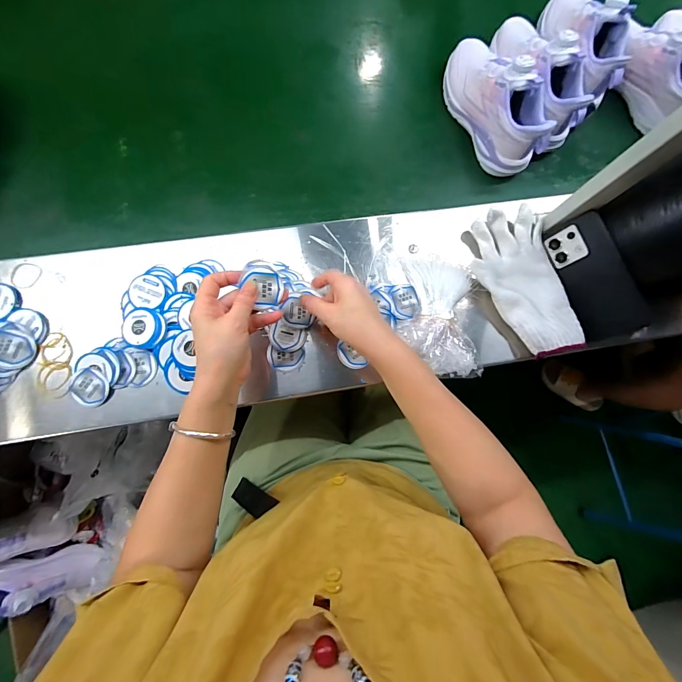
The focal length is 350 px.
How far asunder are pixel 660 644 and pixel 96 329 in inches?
71.21

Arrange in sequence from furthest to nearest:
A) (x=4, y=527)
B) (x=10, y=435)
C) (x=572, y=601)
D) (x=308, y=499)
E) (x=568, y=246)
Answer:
(x=4, y=527), (x=568, y=246), (x=10, y=435), (x=308, y=499), (x=572, y=601)

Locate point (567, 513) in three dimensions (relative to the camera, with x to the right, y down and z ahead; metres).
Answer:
(0.761, 0.580, 1.170)

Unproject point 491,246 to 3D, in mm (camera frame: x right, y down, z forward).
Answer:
(210, -133, 486)

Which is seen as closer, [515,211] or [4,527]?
[515,211]

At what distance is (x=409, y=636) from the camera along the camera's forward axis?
0.735 feet

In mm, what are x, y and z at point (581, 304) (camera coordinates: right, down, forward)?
(331, -50, 479)

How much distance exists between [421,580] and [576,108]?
60.2 centimetres

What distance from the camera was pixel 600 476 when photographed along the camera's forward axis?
1.105m

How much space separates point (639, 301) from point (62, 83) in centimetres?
84.6

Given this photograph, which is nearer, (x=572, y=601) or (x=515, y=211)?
(x=572, y=601)

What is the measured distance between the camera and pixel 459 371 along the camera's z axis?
448 mm

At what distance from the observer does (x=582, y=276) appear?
47.1 centimetres

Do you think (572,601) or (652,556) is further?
(652,556)

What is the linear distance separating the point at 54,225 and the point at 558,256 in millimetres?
713

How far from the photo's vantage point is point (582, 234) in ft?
1.513

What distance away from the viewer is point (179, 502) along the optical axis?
0.342 meters

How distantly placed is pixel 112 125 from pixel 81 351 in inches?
13.39

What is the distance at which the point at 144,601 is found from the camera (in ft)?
0.909

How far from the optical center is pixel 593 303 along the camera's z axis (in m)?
0.469

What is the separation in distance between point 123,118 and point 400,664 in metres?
0.709

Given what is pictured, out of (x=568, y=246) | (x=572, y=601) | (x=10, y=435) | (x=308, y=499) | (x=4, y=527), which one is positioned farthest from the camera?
(x=4, y=527)

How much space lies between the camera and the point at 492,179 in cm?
55.4
